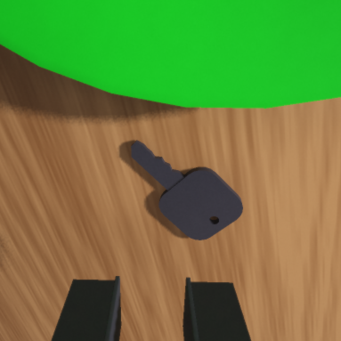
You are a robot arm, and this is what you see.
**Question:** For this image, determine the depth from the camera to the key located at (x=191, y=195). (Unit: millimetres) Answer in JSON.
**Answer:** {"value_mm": 122}

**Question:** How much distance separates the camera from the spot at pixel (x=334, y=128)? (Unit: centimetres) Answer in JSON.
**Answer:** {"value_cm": 10.9}

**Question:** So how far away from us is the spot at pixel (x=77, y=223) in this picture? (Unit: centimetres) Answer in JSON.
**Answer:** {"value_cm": 13.7}

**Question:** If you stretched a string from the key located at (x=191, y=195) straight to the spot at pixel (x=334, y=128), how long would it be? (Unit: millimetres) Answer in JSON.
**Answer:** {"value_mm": 55}

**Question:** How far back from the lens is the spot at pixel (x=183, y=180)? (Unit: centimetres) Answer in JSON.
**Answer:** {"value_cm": 11.9}

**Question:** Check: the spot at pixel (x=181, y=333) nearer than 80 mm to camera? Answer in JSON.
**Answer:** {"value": false}

